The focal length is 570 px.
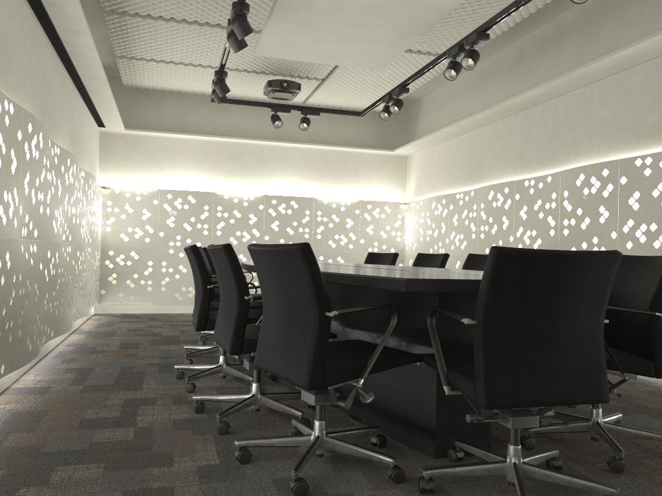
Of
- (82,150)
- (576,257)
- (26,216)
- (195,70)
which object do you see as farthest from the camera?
(195,70)

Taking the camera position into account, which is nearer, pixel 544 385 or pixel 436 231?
pixel 544 385

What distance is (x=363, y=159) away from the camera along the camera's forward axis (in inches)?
285

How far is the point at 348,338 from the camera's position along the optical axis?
259 cm

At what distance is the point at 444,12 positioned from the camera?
3.34 m

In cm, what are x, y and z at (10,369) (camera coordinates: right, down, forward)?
(-155, 59, 276)

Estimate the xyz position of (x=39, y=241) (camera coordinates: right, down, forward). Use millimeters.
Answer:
(-1690, -36, 3327)

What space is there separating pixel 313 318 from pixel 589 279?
0.80 metres

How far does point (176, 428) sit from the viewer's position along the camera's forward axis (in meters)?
2.32

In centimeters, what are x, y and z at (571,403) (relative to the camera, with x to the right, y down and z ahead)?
(68, 44, 163)

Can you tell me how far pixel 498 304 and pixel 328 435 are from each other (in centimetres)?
80

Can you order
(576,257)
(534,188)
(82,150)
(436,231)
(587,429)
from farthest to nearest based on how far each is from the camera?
(436,231)
(82,150)
(534,188)
(587,429)
(576,257)

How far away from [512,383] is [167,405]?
169 cm

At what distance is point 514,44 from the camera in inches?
203

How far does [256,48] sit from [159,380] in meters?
2.33

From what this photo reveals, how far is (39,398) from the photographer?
2.72 m

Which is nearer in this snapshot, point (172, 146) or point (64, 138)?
point (64, 138)

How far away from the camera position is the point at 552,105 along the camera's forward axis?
181 inches

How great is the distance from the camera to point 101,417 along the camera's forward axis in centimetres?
244

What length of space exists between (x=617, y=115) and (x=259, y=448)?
331cm

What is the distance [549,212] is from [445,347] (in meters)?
2.83

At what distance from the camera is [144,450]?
2056 millimetres

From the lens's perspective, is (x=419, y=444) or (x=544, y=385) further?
(x=419, y=444)
